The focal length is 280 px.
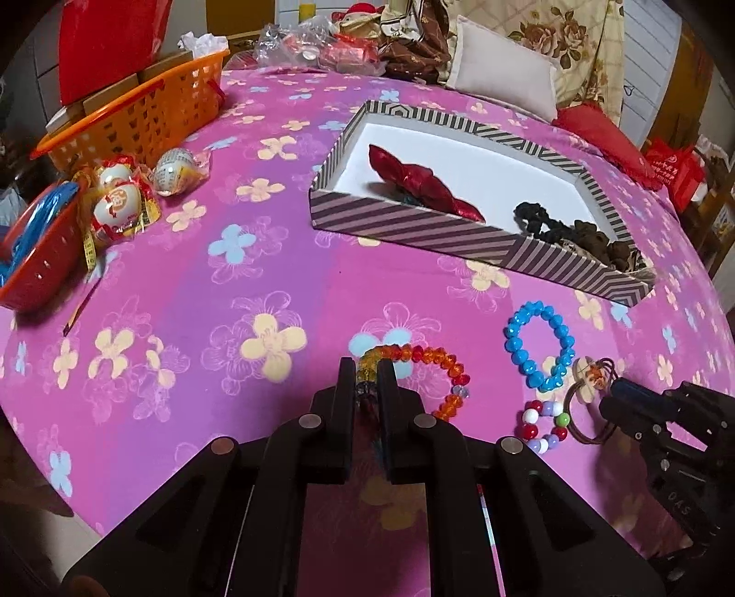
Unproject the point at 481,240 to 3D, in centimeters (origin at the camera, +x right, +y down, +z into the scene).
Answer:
(8.1, -4.2, 18.1)

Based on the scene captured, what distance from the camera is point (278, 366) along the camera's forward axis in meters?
0.147

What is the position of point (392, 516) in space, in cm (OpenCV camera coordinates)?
(1.4, 10.4, 10.7)

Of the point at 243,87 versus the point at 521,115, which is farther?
the point at 521,115

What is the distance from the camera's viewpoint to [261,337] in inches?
6.12

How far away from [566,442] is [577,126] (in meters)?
0.940

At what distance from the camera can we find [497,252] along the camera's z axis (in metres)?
0.187

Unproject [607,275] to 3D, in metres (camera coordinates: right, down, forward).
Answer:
(0.203, -0.021, 0.171)

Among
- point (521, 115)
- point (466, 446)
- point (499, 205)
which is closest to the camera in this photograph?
point (466, 446)

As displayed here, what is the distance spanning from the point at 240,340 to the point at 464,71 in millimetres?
983

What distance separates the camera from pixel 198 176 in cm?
22.6

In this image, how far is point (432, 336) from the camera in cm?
16.5

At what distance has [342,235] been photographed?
20.6 cm

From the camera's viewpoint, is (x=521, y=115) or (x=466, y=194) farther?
(x=521, y=115)

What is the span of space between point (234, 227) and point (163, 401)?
0.140 meters

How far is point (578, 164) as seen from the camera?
286 millimetres

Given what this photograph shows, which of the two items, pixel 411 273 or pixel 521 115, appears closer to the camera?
pixel 411 273

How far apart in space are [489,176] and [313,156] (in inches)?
7.72

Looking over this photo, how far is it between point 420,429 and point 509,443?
0.026 metres

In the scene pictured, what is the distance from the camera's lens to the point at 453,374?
15.1 centimetres

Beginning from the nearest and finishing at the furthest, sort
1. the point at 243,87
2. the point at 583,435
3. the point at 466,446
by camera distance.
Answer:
the point at 466,446 → the point at 583,435 → the point at 243,87

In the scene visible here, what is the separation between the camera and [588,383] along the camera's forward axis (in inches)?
5.68

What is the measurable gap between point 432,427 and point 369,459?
6.6 cm
